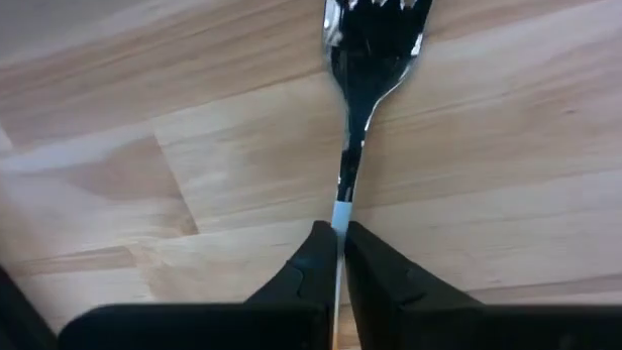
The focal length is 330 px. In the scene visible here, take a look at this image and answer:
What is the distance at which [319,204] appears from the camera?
0.10 metres

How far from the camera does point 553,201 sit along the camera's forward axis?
0.09 meters

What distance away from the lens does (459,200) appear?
9.1cm

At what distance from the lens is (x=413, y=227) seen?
0.319 ft

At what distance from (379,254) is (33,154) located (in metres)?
0.12

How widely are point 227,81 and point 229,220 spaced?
45 millimetres

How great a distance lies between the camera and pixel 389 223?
9.8 centimetres

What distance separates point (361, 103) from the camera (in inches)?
3.18

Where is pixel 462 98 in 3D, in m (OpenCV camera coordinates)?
(0.037, -0.019, 0.080)

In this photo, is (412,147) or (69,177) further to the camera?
(69,177)

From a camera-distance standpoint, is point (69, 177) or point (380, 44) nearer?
point (380, 44)

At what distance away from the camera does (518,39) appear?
7.3cm

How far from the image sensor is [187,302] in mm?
130

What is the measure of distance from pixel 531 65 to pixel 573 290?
7.1 centimetres

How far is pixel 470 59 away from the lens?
0.249ft

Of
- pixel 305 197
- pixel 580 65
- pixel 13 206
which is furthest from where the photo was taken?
pixel 13 206

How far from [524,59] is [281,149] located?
6.3 cm

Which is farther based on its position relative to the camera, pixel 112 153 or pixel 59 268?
pixel 59 268

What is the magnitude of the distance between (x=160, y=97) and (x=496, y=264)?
11.1 cm

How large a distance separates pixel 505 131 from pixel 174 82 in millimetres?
88

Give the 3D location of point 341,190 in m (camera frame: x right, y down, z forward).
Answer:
(0.009, 0.004, 0.093)

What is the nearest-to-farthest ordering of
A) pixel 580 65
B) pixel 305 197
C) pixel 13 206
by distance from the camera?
pixel 580 65 < pixel 305 197 < pixel 13 206

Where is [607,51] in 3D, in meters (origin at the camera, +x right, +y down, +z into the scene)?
(0.065, -0.027, 0.071)
